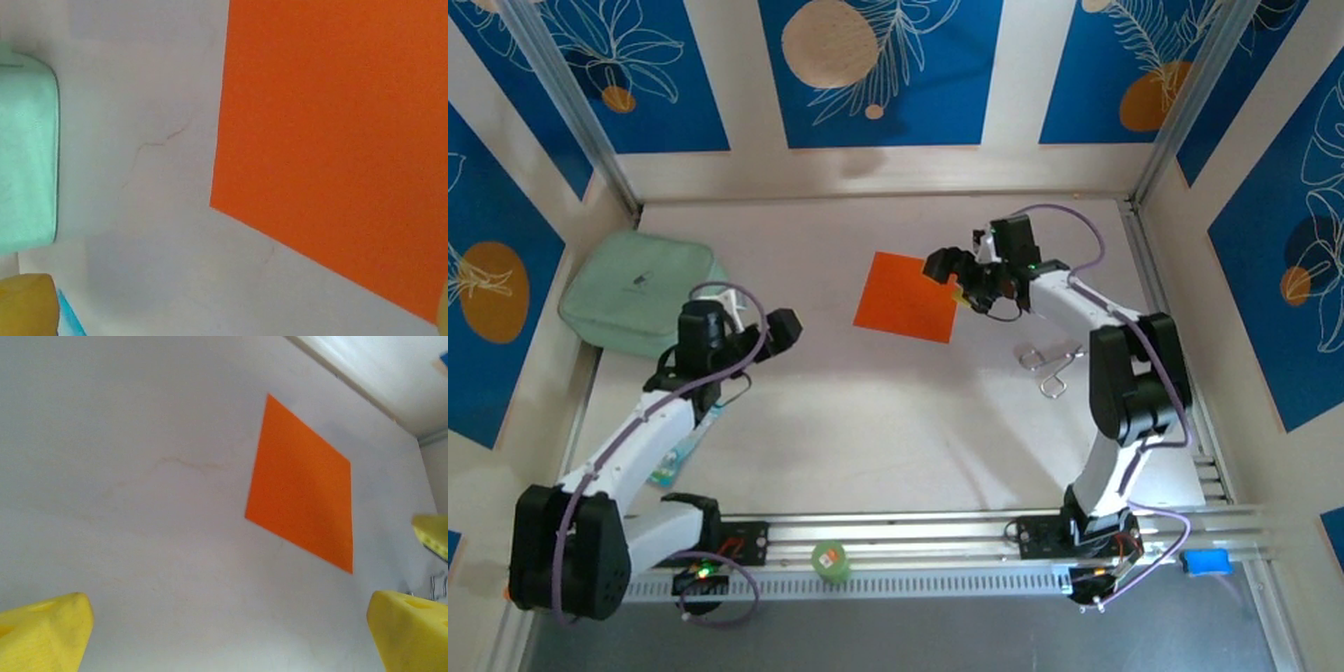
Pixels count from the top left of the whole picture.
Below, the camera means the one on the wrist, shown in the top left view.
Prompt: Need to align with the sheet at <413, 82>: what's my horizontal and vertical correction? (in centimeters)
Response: 6.9 cm right and 1.0 cm up should do it.

